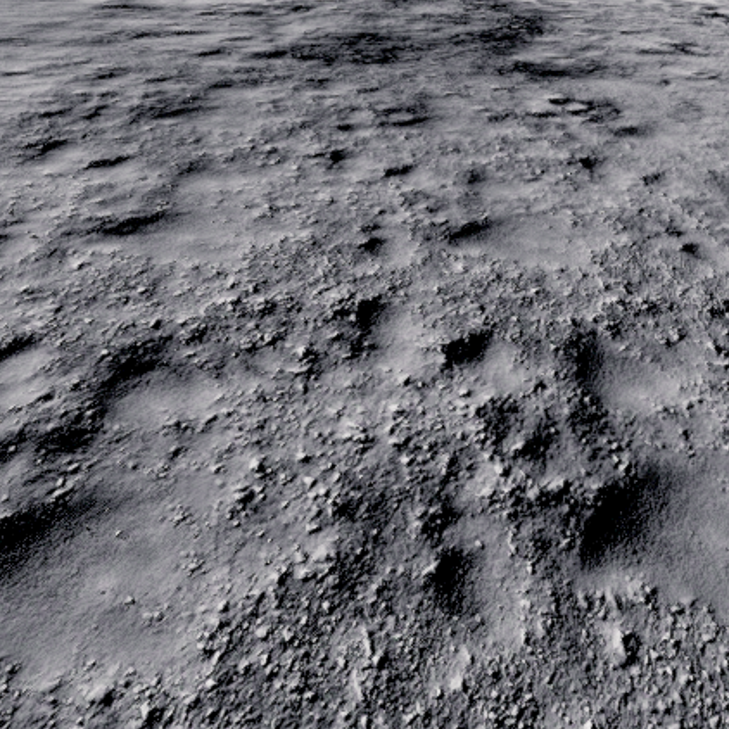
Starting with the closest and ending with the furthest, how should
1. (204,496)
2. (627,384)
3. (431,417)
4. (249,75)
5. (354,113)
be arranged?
(204,496)
(431,417)
(627,384)
(354,113)
(249,75)

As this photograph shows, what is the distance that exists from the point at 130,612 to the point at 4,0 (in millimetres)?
18109

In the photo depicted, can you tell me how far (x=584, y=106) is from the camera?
11.7m

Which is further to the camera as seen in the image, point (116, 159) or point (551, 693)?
point (116, 159)

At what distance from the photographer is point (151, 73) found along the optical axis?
11139 mm

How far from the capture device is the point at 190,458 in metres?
4.04

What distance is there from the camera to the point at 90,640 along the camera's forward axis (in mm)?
3092

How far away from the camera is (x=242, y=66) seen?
39.5 feet

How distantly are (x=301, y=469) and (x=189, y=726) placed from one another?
169cm

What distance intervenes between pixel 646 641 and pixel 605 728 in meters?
0.61

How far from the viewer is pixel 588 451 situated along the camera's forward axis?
439 cm

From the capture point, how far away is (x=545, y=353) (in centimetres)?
527

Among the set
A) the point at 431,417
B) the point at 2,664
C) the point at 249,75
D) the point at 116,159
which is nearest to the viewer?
the point at 2,664

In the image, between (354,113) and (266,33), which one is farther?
(266,33)

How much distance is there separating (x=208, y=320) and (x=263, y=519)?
7.44ft

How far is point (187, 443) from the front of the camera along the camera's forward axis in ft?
13.6

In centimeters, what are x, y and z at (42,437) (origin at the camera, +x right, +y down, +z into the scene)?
(-237, 54, 408)

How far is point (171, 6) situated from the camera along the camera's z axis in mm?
16269

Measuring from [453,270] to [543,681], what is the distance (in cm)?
425

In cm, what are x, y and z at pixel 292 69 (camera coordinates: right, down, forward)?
(-156, -641, 1212)

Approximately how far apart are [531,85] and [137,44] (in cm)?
904

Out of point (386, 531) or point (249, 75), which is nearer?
point (386, 531)

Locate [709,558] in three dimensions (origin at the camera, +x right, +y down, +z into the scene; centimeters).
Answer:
(237, 134, 377)
